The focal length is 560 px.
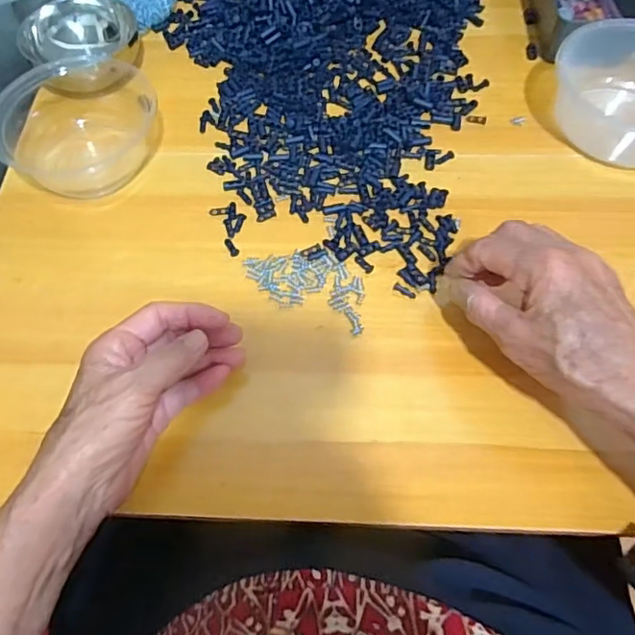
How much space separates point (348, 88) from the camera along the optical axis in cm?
52.1

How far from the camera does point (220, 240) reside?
1.441 feet

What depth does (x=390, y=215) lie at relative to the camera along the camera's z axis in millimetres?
456

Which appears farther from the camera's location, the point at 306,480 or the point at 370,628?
the point at 306,480

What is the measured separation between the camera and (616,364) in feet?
1.032

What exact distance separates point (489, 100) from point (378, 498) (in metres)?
0.372

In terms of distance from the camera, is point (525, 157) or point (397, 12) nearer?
point (525, 157)

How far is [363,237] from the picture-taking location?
448mm

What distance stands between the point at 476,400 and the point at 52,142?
394 mm

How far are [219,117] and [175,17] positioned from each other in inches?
6.25

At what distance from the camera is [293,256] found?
436 mm

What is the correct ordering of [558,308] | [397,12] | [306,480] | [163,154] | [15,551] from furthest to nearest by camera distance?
1. [397,12]
2. [163,154]
3. [306,480]
4. [558,308]
5. [15,551]

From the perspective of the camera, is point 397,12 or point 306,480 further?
point 397,12

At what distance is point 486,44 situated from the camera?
0.562 metres

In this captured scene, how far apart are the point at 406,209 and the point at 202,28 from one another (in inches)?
12.01

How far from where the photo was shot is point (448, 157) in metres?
0.490

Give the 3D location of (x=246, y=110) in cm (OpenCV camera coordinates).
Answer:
(-6.8, -19.7, 50.2)

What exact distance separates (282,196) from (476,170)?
0.167 meters

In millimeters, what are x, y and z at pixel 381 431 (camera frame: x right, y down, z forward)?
(39, 70, 380)

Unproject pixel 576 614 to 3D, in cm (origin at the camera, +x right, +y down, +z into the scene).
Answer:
(15.8, 18.0, 39.7)

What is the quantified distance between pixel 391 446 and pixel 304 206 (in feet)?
0.657

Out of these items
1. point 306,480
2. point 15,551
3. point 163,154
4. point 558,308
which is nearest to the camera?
point 15,551

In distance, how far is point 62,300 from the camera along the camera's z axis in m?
0.410
